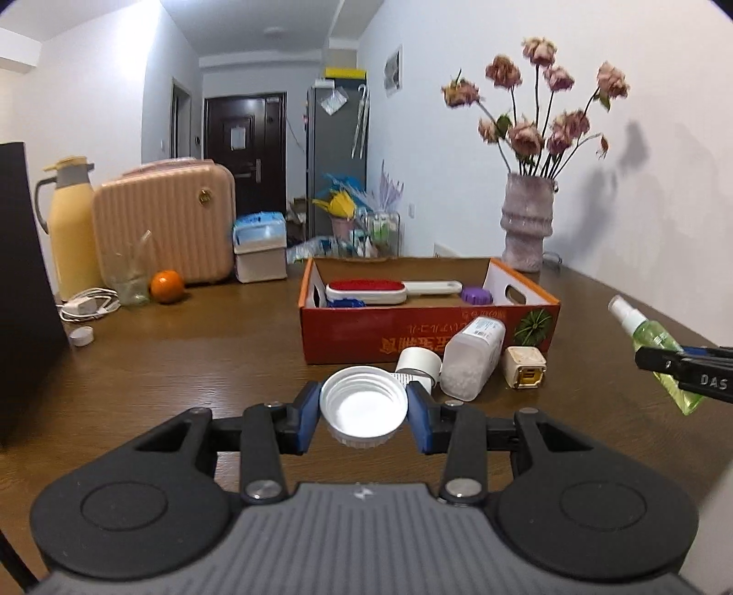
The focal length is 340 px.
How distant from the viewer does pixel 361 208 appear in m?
2.47

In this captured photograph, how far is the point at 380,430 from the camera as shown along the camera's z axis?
0.13m

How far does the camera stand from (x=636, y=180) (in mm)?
579

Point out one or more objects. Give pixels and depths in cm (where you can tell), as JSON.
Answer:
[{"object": "yellow thermos", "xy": [71, 228]}, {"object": "white cable", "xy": [90, 304]}, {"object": "tipped white jar", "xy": [472, 361], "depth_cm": 31.2}, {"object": "small white disc", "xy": [81, 335], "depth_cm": 38.1}, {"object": "dark panel", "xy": [23, 293]}, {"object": "red-and-white lint brush", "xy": [366, 291], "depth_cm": 53.7}]

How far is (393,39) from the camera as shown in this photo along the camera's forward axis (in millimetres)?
1998

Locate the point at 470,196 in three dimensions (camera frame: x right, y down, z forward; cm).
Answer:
(46.4, -48.2, 141.6)

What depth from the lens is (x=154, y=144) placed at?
7.748 ft

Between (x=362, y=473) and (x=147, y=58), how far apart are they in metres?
3.22

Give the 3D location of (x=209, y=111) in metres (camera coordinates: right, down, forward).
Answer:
(-2.214, -2.728, 3.895)

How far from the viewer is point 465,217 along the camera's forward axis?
4.856 ft

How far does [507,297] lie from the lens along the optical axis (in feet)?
1.73

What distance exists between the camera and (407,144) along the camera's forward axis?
6.672 feet

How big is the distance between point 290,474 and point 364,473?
0.06 metres

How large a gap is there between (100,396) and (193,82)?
4.62 m

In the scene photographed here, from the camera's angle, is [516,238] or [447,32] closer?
[516,238]

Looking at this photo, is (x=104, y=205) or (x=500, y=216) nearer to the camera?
(x=104, y=205)

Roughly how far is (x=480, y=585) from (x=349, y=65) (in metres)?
4.14
